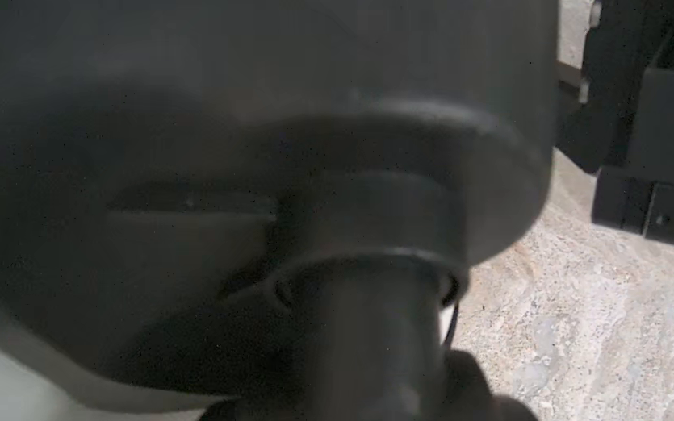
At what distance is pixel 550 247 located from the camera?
0.308m

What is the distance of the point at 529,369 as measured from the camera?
11.05 inches

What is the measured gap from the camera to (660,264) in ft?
1.029

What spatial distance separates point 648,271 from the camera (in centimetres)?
31.1

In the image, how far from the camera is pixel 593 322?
29.5cm

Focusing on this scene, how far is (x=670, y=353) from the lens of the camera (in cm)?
29.5
